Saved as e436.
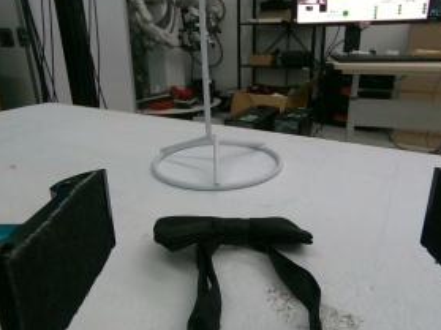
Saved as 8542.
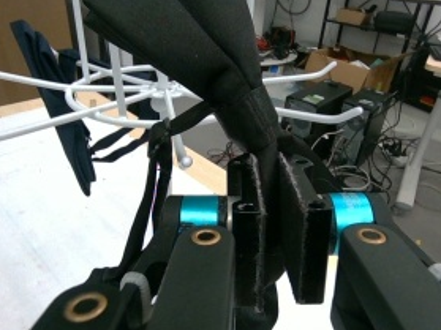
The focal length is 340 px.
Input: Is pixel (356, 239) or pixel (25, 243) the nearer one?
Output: pixel (356, 239)
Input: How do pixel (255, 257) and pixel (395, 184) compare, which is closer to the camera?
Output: pixel (255, 257)
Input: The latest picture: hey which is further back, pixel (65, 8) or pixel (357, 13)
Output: pixel (357, 13)
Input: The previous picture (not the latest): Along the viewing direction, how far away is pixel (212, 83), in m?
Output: 3.51
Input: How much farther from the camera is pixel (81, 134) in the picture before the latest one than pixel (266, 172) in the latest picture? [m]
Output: 0.39
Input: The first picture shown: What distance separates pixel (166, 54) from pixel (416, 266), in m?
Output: 3.09
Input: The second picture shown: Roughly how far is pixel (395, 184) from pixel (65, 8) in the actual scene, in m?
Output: 1.95
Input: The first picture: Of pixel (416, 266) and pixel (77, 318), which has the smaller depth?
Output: pixel (77, 318)
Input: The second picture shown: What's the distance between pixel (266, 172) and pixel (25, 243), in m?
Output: 0.34
